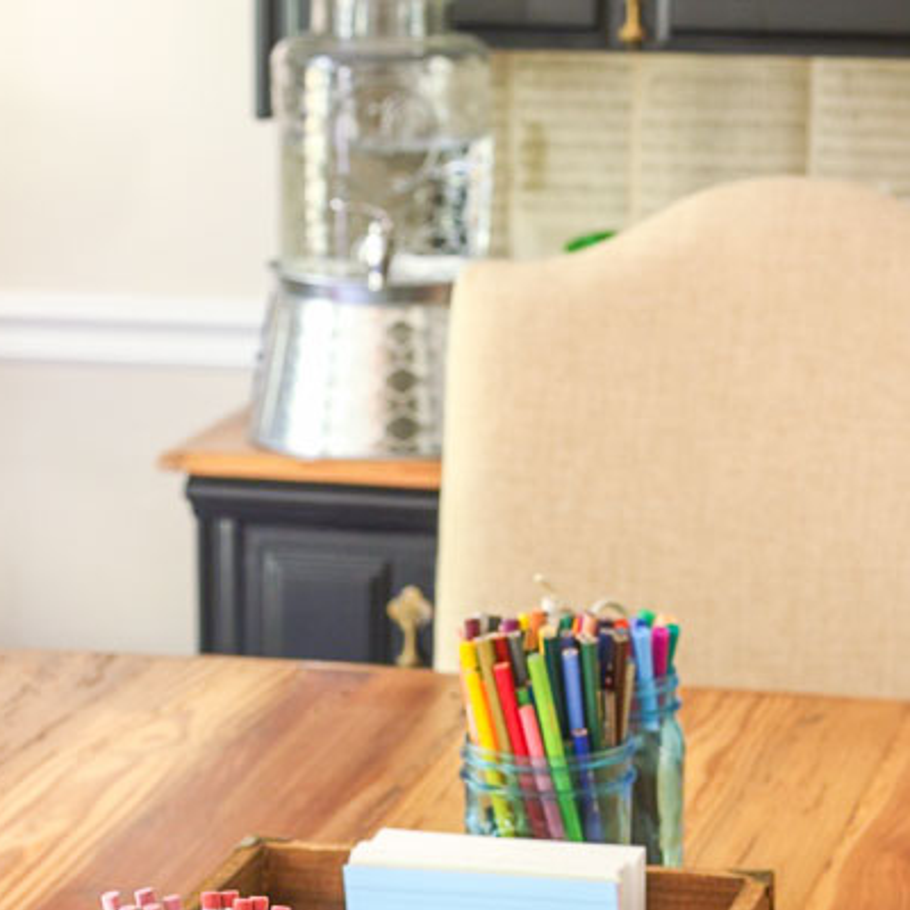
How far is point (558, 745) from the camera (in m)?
2.162
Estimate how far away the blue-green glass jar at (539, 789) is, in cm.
217.8
